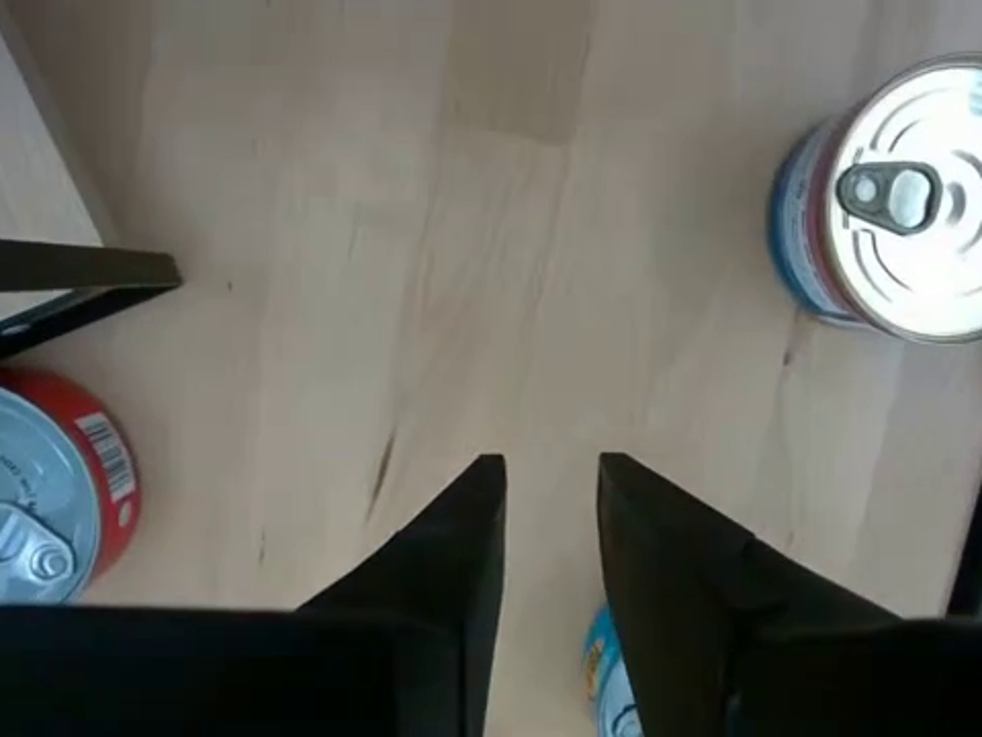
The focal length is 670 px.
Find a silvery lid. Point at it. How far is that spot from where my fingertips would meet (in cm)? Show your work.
Where the fingertips would meet: pixel (545, 491), depth ≈ 11.0 cm
Silvery lid: pixel (962, 193), depth ≈ 19.2 cm
Ahead = object depth - fingertip depth = 19.2 - 11.0 = 8.2 cm
Right of the fingertips ≈ 13.0 cm
Down from the fingertips ≈ -7.3 cm
Total distance = √(ahead² + right² + down²) = √(8.2² + 13.0² + (-7.3)²) = 17.0 cm
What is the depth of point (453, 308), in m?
0.226
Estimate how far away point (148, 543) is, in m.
0.226
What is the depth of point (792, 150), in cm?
23.0
